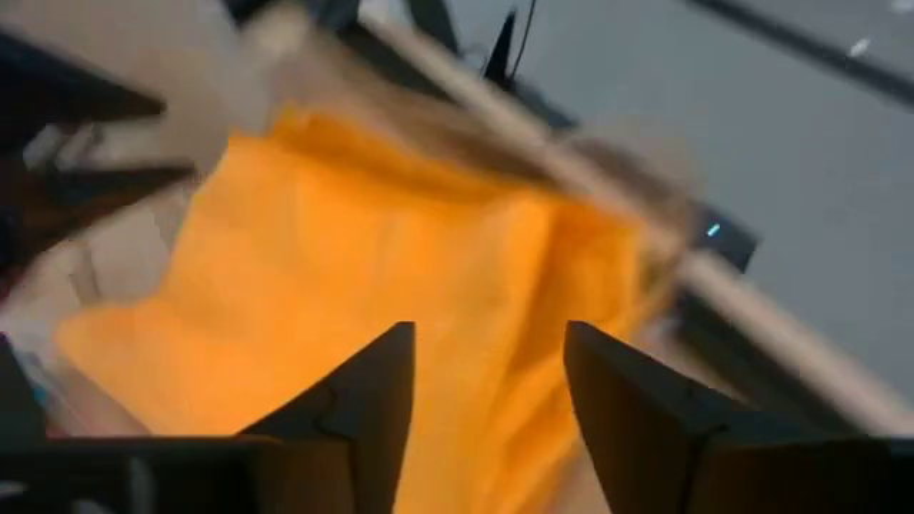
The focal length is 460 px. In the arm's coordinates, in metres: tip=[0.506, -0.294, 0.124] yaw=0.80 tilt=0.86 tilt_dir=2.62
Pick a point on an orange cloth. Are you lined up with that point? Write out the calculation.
Orange cloth: at (372, 286)
Where the gripper would land, going straight down: (544, 399)
Gap right in the picture ≈ -0.071 m
Gap up in the picture ≈ 0.051 m
Picture right, in the arm's axes = (cos(yaw), sin(yaw)) = (cos(0.80), sin(0.80)) = (0.697, 0.717)
Picture up, in the arm's axes = (-sin(yaw), cos(yaw)) = (-0.717, 0.697)
Move = gap right * picture right + gap up * picture up = -0.071 * (0.697, 0.717) + 0.051 * (-0.717, 0.697) = (-0.086, -0.015) m
Target = tip + move = (0.506, -0.294) + (-0.086, -0.015) = (0.420, -0.309) m
Distance to move = sqrt((-0.086)^2 + (-0.015)^2) = 0.087 m
Lined up (within 0.02 m)? 0.087 >= 0.02, so no
